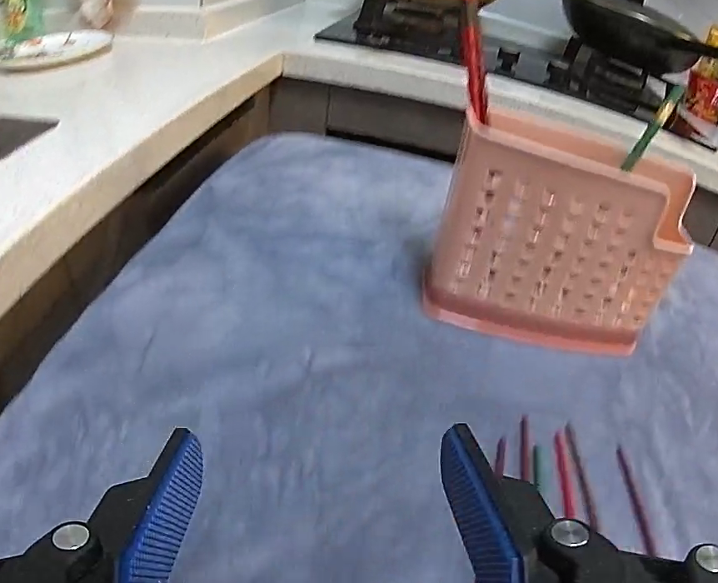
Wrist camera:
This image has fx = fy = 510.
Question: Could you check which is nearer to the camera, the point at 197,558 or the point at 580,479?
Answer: The point at 197,558

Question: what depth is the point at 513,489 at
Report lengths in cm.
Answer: 8.7 cm

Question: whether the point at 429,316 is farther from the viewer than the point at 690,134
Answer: No

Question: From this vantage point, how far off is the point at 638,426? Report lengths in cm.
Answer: 31.8 cm

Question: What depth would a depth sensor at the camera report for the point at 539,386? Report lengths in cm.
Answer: 33.5 cm

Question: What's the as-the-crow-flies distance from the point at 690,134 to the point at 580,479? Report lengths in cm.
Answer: 79.4 cm

